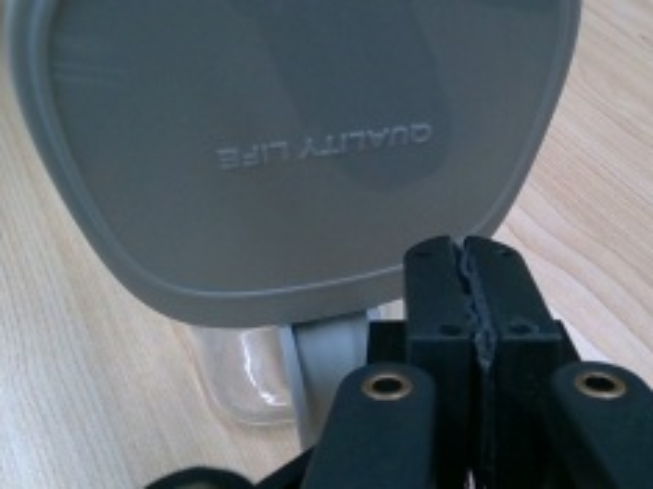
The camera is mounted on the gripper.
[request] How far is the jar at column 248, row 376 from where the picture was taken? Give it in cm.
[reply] 21.9
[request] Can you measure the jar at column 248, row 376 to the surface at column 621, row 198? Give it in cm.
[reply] 19.1
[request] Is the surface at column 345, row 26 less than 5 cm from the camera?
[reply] No
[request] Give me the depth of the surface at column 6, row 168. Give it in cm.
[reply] 29.6
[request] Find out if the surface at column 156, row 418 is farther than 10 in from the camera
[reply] No
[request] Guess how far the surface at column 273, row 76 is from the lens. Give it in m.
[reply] 0.092
